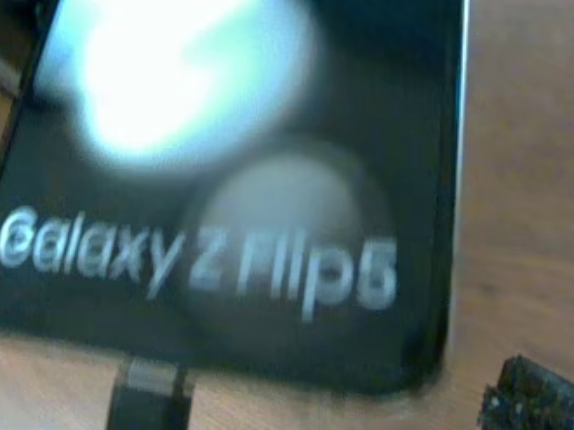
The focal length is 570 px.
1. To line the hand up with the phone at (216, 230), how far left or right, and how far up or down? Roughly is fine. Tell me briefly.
The move is 1 mm left and 34 mm up.
